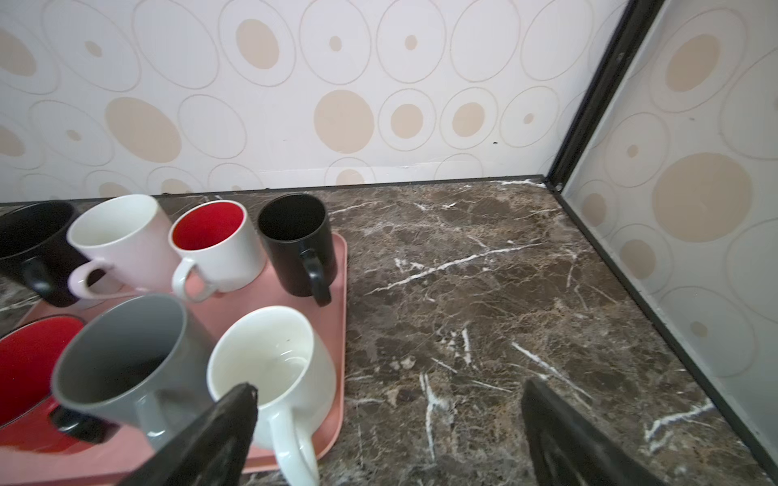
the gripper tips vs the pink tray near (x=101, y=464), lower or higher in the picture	Higher
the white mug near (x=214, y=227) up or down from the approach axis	Down
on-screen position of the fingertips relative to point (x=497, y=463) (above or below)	Above
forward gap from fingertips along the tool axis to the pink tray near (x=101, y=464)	7.0 cm
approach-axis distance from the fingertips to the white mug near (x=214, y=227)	26.7 cm
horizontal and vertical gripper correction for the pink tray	Left by 25.7 cm, down by 18.8 cm
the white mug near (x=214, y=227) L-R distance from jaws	Left by 23.3 cm
